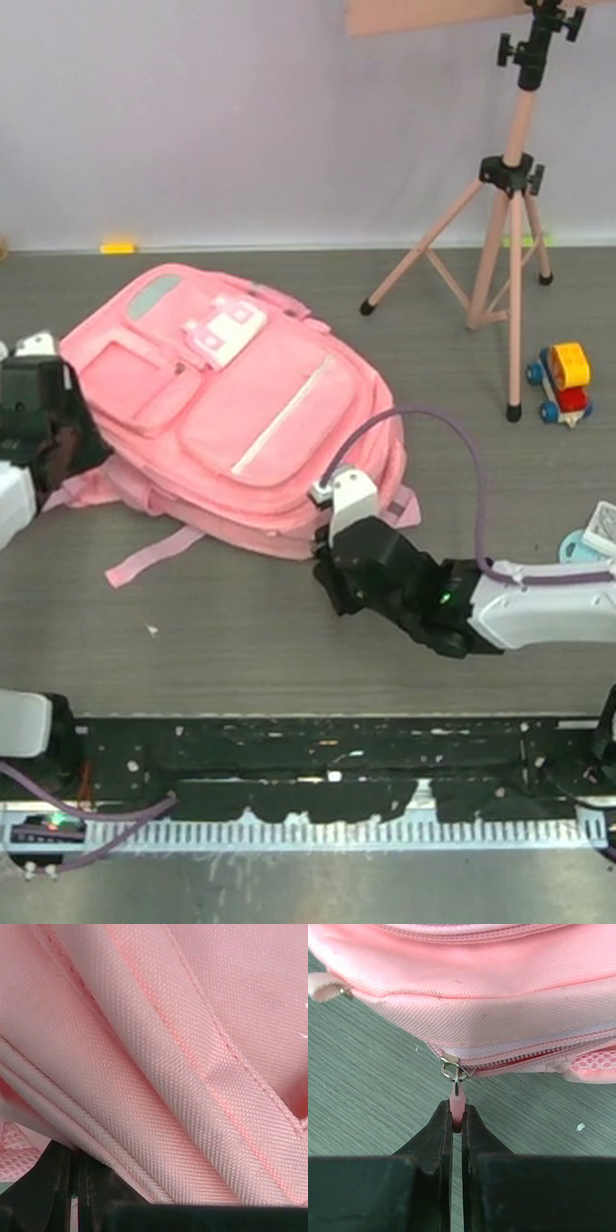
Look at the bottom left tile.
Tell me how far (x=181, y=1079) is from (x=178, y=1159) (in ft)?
0.072

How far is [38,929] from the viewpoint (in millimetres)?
100

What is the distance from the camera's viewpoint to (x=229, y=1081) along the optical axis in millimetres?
113

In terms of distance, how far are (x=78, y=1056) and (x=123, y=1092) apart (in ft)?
0.047

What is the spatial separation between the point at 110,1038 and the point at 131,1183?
3.9cm

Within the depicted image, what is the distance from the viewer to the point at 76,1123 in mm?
106

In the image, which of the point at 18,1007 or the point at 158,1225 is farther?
the point at 18,1007

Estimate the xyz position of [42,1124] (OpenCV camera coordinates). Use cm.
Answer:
(-3.3, 1.4, 11.6)

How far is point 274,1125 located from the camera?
0.408ft

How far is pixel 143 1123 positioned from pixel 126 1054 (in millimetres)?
18

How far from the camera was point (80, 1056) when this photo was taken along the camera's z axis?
9.9 centimetres

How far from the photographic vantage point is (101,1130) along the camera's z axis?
0.106m

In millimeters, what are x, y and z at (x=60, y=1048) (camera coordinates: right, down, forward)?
(-23, -7, 98)

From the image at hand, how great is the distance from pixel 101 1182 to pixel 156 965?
5.4 centimetres

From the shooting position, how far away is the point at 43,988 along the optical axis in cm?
9.9

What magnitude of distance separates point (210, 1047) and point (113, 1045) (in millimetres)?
25

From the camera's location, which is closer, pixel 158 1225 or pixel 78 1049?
pixel 158 1225

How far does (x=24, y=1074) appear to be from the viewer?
9.9cm

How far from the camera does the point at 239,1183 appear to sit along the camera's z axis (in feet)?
0.386

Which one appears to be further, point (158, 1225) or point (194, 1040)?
point (194, 1040)

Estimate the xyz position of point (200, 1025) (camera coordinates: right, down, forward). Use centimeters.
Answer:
(1.1, -1.3, 10.8)
